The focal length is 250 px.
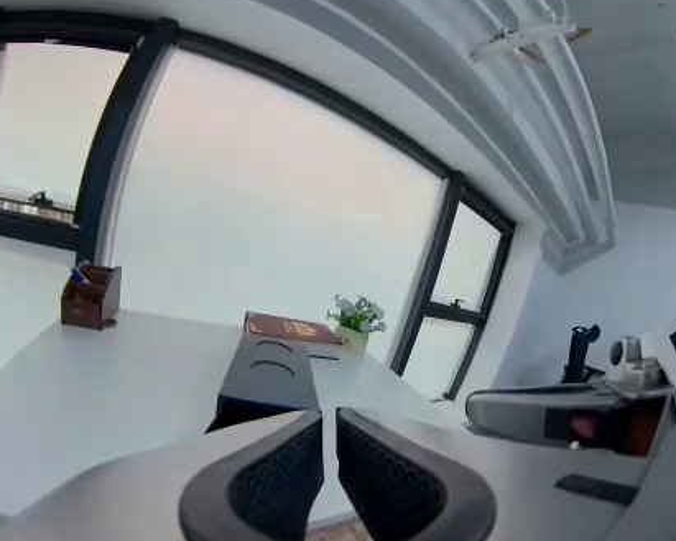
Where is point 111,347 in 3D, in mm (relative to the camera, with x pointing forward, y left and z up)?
(376, 456, -147)

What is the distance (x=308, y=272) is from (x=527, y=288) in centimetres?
173.5

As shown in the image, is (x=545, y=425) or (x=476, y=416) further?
(x=476, y=416)

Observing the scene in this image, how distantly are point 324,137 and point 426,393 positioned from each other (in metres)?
2.022

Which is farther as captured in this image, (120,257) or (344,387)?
(120,257)

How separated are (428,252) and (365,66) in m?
1.073

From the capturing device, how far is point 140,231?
0.797m

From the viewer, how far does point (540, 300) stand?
1.978m

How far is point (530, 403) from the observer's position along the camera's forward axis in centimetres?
11.2

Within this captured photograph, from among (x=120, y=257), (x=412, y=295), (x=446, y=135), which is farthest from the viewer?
(x=412, y=295)

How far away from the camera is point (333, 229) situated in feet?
3.925

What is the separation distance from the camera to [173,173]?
822 millimetres

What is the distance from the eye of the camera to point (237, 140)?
0.916 m

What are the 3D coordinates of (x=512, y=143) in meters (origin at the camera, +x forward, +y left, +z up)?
(1.251, -1.041, 0.776)

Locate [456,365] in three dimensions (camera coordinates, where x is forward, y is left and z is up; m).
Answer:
(2.024, -1.075, -0.847)

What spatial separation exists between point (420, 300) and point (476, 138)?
0.955 meters

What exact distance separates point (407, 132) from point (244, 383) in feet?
4.411

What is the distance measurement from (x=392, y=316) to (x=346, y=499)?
4.267ft

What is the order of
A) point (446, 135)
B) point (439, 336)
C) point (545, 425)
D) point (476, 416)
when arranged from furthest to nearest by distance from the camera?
point (439, 336) > point (446, 135) > point (476, 416) > point (545, 425)

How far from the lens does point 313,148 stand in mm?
1077

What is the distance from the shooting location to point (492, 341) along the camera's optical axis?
1845 mm

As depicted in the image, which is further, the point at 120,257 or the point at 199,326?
the point at 120,257

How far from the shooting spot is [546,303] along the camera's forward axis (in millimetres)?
2139
